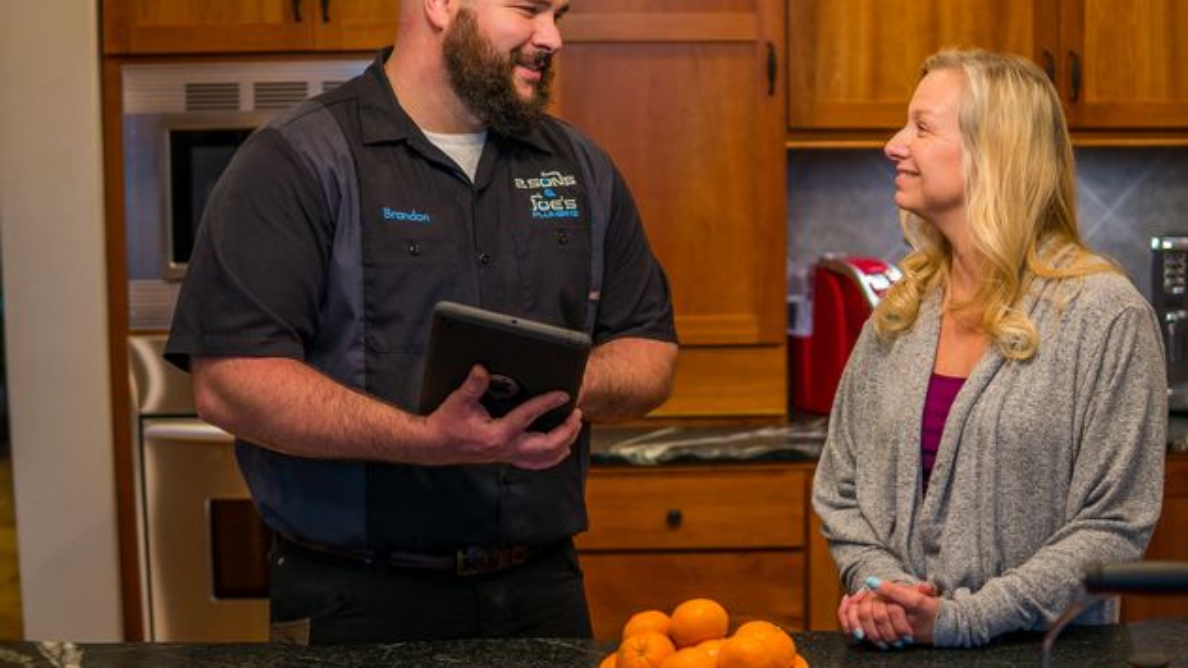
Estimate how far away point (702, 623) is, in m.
1.518
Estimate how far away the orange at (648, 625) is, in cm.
154.5
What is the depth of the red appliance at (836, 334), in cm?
353.3
